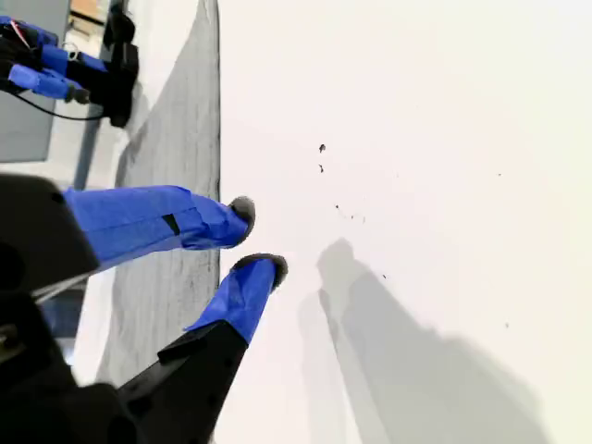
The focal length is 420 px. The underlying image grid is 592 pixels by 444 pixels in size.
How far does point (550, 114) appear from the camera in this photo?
93 millimetres

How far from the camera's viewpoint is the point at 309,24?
0.189 meters

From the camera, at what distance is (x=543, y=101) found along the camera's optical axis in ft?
0.312

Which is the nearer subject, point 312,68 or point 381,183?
point 381,183

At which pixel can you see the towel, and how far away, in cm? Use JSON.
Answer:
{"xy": [176, 166], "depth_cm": 34.9}

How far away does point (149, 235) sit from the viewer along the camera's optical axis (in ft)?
0.301

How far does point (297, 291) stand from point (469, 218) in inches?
3.23

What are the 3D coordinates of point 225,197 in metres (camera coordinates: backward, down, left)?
(-0.248, -0.014, 0.044)

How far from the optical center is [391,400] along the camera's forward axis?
0.121m

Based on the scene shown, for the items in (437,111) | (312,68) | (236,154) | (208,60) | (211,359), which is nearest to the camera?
(211,359)

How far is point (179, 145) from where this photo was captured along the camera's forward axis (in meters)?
0.347

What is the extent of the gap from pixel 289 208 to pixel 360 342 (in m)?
0.070

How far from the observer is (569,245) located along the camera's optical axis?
87 millimetres

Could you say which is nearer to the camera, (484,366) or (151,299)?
(484,366)

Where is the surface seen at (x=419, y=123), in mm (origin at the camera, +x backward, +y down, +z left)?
(-125, -29, -36)

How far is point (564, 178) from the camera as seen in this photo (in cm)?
8.9

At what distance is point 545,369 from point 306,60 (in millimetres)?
151
